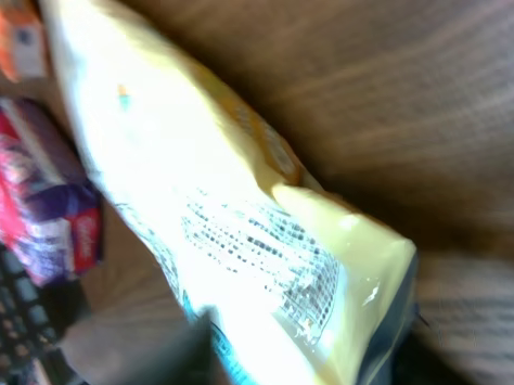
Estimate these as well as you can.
Q1. To shift the view from the pale yellow pouch at column 271, row 255 toward the red-and-blue liner pack at column 33, row 193, should the camera pan left or right?
A1. left

Q2. If a zoomed-in crop is centered on the red-and-blue liner pack at column 33, row 193 and I want it on the pale yellow pouch at column 271, row 255 instead, which way do I slide the crop, right or left?
A2. right

Q3. To approach the small orange packet at column 7, row 22 from its side facing toward the gripper, should you come in from the right or left, in the camera's view?
A3. right

